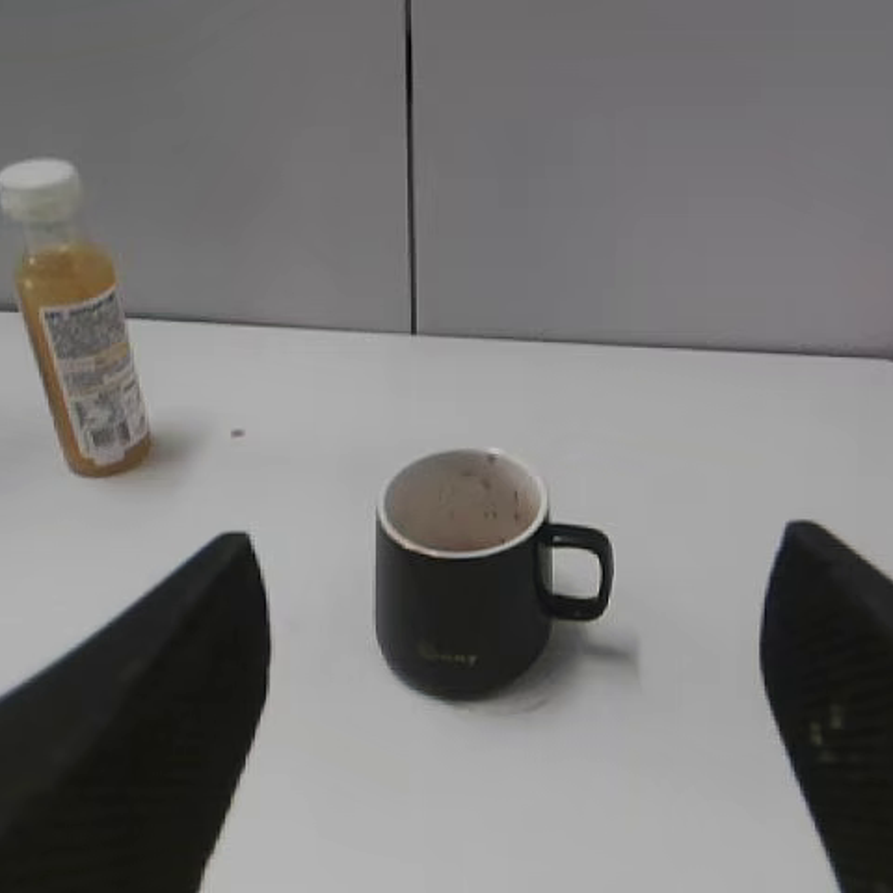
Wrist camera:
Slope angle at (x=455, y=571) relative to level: 78°
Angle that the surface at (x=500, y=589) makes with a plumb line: 7°
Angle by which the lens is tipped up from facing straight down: 53°
